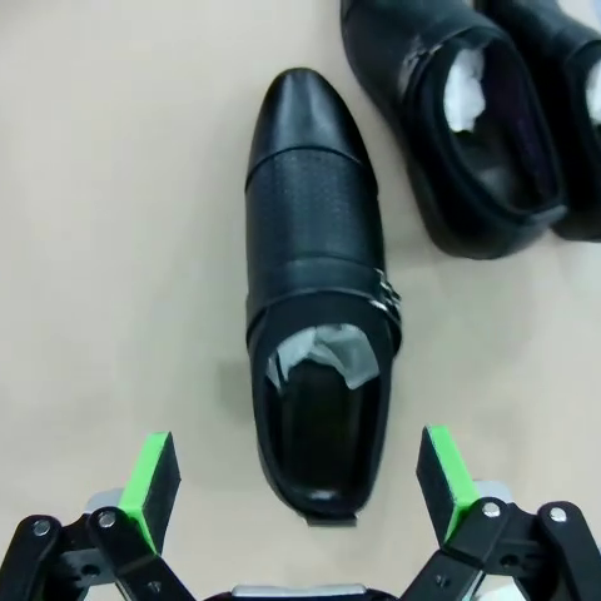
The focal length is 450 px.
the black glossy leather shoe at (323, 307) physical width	0.075 m.
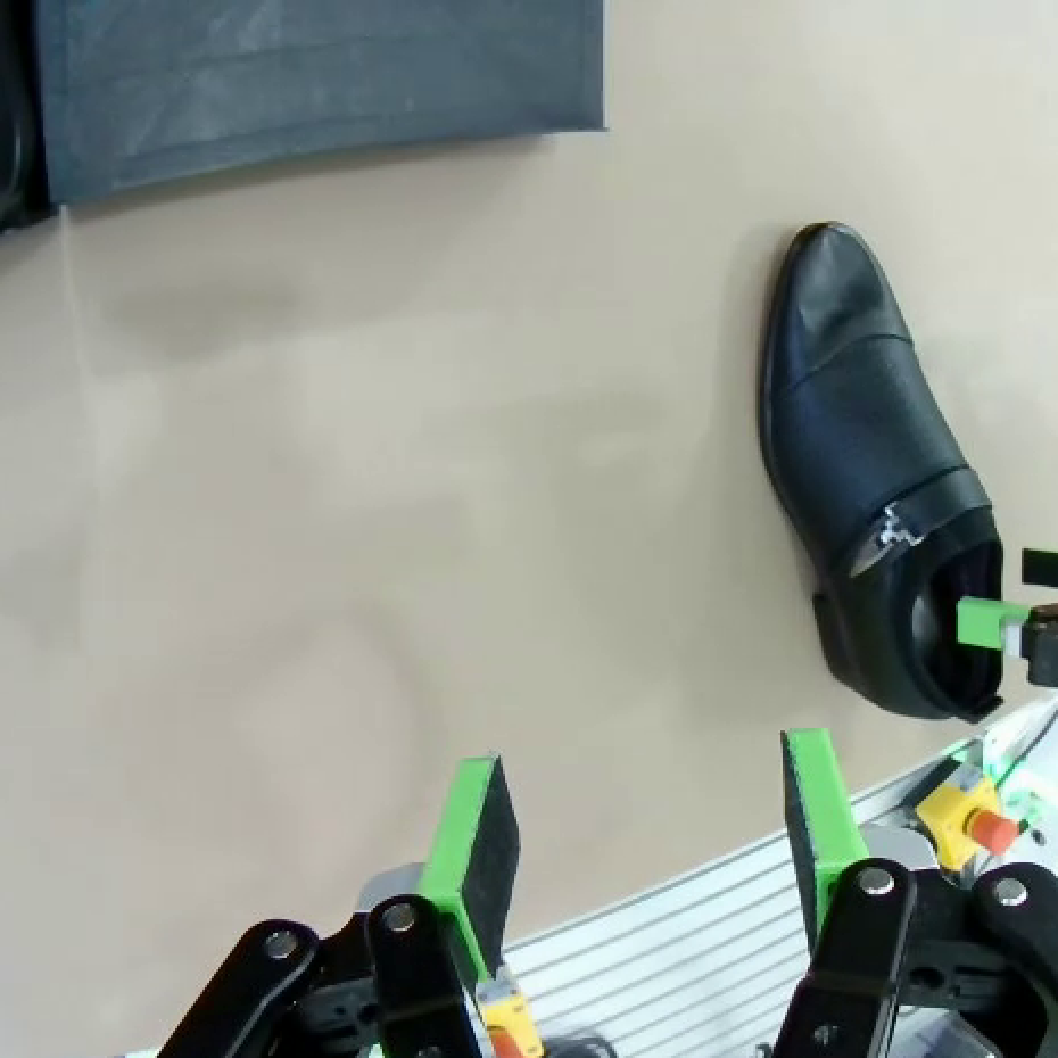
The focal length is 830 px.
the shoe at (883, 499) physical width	0.100 m.
